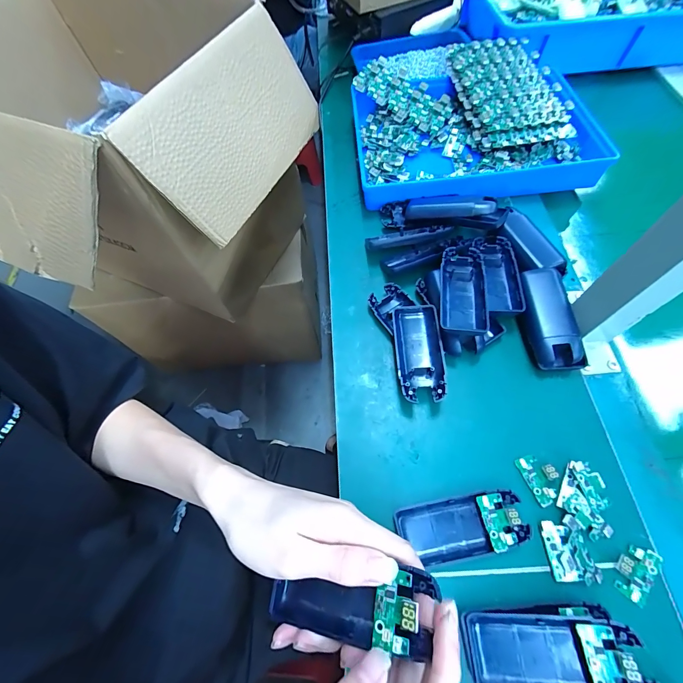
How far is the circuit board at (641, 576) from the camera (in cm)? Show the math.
Edge pixels: (649, 549), (625, 596)
Actual span ~ 4.1 cm
Span in the image = sqrt((649 - 625)**2 + (596 - 549)**2) = 53 px
Focal length ~ 340 px
Depth = focal length * actual span / span in the image = 340 * 4.1 / 53 = 26.3 cm
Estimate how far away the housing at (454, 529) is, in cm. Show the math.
Edge pixels: (395, 527), (519, 502)
Actual span ~ 10.3 cm
Span in the image = sqrt((519 - 395)**2 + (527 - 502)**2) = 126 px
Depth = focal length * actual span / span in the image = 340 * 10.3 / 126 = 27.8 cm
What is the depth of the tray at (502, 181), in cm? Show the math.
Edge pixels: (359, 178), (619, 151)
Actual span ~ 38.6 cm
Span in the image = sqrt((619 - 359)**2 + (178 - 151)**2) = 261 px
Depth = focal length * actual span / span in the image = 340 * 38.6 / 261 = 50.3 cm
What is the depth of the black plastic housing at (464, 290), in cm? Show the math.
Edge pixels: (463, 246), (463, 334)
Actual span ~ 9.4 cm
Span in the image = 334 - 246 = 88 px
Depth = focal length * actual span / span in the image = 340 * 9.4 / 88 = 36.3 cm
